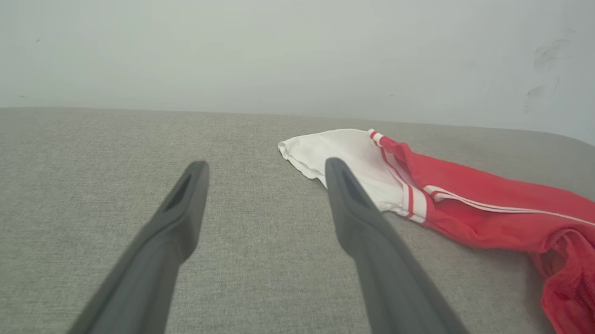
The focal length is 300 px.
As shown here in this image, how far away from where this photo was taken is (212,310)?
185mm

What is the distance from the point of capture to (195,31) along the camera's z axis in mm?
500

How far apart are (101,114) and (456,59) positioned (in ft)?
2.20

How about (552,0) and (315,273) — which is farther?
(552,0)

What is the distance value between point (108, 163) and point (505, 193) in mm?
385

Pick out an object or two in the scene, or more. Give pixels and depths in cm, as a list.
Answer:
- garment (486, 215): 25.4 cm

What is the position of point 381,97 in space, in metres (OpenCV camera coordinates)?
(0.184, -0.153, 0.645)

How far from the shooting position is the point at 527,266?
25.2 centimetres

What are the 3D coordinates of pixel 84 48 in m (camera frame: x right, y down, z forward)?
(-0.383, -0.214, 0.484)

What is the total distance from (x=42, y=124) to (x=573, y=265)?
0.53 meters

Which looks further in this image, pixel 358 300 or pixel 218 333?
pixel 358 300

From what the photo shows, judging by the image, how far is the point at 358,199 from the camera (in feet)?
0.28

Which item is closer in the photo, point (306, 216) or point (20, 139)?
point (306, 216)

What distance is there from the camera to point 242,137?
359 millimetres

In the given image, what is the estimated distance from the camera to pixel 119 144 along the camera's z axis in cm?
31.0

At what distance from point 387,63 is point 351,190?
58.2 cm

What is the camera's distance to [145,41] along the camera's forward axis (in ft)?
1.62

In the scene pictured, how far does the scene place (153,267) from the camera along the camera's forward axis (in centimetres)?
6.5
